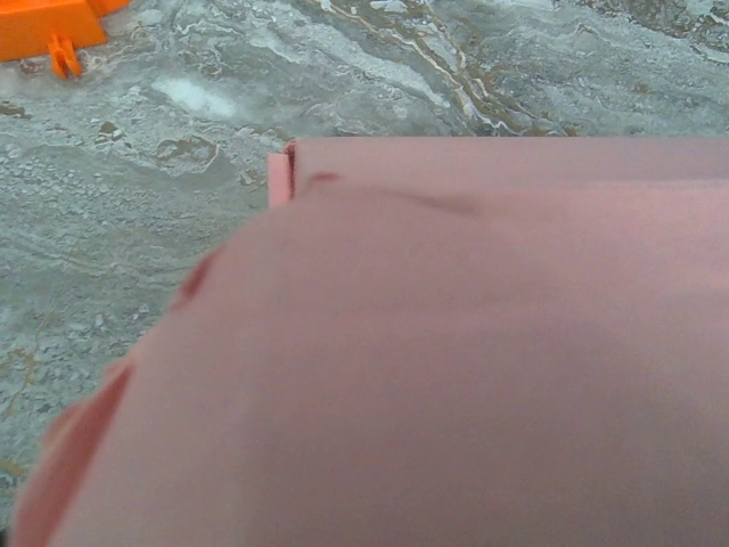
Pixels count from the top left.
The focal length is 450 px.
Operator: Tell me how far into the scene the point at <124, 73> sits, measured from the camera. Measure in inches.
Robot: approx. 6.8 in
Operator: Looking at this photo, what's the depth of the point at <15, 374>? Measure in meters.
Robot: approx. 0.134 m
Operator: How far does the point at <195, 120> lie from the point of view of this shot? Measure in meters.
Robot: approx. 0.170 m
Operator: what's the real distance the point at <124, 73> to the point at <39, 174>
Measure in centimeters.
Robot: approx. 5.1 cm
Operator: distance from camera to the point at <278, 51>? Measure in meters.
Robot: approx. 0.185 m
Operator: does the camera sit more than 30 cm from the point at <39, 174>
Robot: no
